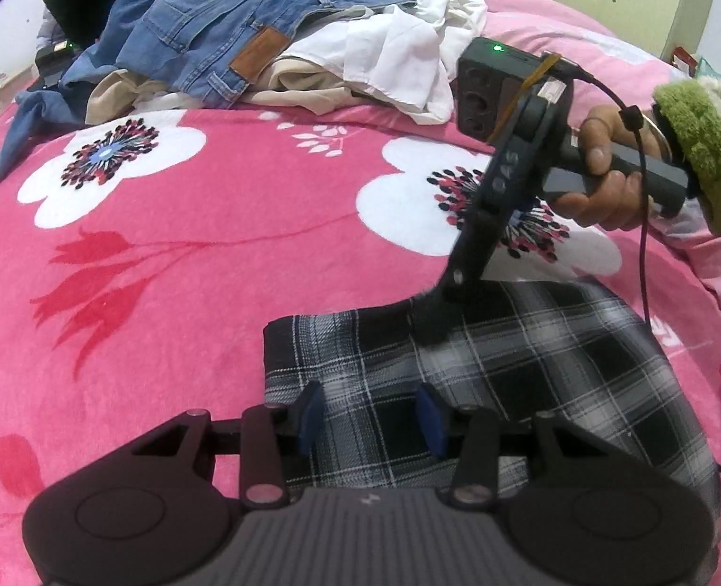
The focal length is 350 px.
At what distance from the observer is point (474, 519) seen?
0.165 feet

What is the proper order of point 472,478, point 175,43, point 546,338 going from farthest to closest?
point 175,43 → point 546,338 → point 472,478

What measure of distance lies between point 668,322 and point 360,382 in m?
0.300

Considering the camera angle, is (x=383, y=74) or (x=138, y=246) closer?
(x=138, y=246)

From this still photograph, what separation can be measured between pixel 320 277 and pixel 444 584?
19.5 centimetres

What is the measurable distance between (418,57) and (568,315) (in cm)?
31.4

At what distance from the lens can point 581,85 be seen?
12.81 inches

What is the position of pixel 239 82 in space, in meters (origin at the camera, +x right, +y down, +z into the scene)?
(-0.131, -0.229, 0.319)

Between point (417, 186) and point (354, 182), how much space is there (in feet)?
0.181

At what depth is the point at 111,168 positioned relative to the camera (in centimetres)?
27.7

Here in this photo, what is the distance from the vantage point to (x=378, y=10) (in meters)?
0.320

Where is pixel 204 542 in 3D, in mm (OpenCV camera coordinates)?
(-26, 40, 43)

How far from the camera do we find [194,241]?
228mm

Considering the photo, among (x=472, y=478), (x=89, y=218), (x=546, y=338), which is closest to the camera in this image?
(x=472, y=478)

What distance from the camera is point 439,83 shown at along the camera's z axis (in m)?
0.365

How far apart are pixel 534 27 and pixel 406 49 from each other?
0.207 metres

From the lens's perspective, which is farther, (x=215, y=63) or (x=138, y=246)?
(x=215, y=63)

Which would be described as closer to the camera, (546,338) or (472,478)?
(472,478)

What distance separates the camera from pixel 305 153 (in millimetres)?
310

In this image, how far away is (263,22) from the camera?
0.298 m

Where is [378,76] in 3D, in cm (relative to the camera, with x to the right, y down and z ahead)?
(1.7, -22.5, 31.9)

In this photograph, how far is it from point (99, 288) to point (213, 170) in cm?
14.3

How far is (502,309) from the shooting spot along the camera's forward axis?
201 millimetres
